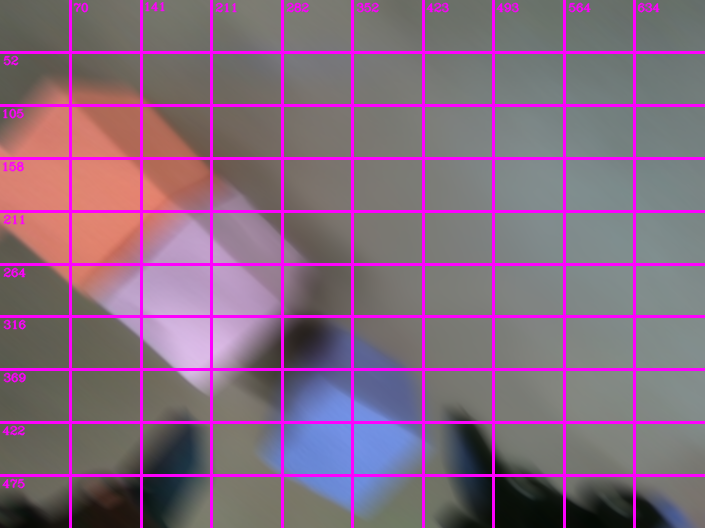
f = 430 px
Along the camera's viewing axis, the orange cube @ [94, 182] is 16.1 cm out.
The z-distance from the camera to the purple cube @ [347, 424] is 19.8 cm.
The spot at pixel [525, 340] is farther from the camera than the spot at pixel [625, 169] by 3.4 cm.
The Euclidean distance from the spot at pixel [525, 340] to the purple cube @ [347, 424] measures 11.9 cm.
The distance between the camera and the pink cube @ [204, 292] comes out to 17.4 cm.
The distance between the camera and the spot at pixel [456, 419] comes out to 14.2 cm.
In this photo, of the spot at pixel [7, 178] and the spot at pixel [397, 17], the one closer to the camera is the spot at pixel [7, 178].
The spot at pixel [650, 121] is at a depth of 20.7 cm.
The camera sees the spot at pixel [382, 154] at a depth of 21.5 cm.
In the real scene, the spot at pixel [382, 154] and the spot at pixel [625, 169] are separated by 12.4 cm, point to point.
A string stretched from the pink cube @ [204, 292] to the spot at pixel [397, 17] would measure 15.0 cm.
